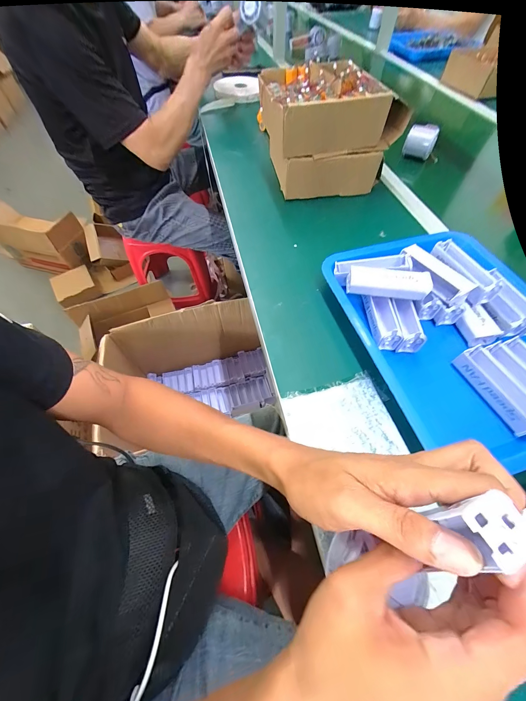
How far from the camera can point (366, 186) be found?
55.4cm

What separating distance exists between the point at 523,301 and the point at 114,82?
999 millimetres

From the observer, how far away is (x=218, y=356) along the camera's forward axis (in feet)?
3.36

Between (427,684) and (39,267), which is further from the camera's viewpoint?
(39,267)

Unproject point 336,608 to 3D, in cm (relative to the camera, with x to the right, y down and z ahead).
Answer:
(4.2, 14.8, 15.1)

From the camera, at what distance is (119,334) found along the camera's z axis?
800 millimetres

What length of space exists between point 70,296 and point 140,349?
3.174 ft

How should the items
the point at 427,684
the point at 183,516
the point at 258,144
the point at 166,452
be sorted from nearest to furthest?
1. the point at 427,684
2. the point at 166,452
3. the point at 183,516
4. the point at 258,144

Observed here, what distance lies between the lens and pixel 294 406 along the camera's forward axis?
315 millimetres

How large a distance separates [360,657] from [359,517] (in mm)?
65

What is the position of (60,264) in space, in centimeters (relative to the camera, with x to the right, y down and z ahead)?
(-114.4, -48.5, 148.9)

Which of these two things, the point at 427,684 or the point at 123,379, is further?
the point at 123,379

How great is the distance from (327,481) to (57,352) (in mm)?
268

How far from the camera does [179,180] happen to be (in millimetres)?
1186

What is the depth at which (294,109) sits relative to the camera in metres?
0.42

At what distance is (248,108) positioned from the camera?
0.95 meters

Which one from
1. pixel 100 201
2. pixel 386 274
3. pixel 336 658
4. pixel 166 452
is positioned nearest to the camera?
pixel 336 658

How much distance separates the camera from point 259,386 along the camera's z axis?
102.9 cm

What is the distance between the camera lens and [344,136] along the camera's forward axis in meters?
0.47

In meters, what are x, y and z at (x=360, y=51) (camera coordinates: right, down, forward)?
(0.500, -1.535, 1.354)

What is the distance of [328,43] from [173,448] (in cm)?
192.1

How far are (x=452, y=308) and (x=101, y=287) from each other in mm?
1678

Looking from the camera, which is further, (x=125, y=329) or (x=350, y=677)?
(x=125, y=329)
